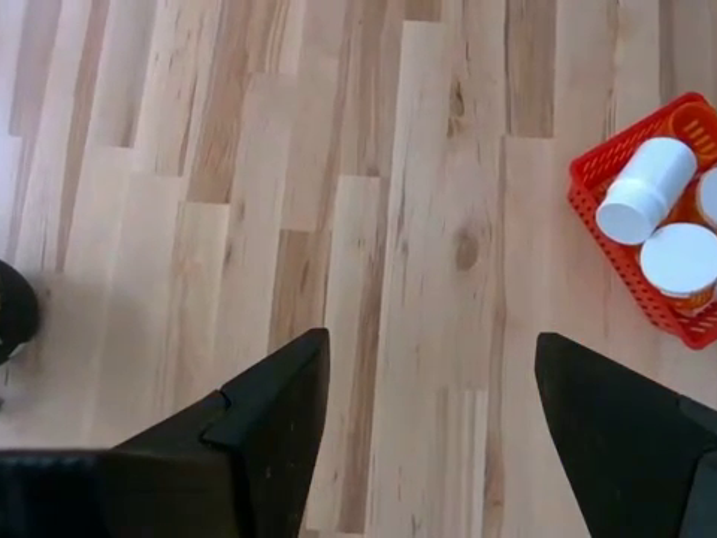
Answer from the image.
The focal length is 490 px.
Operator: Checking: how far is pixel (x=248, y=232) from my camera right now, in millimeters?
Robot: 407
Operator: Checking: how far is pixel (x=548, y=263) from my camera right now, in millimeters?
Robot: 377
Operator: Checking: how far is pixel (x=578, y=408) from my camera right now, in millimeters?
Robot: 83
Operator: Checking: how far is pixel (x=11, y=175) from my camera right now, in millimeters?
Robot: 437
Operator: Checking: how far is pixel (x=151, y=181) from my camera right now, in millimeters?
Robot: 423
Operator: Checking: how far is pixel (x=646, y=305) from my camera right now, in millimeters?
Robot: 348
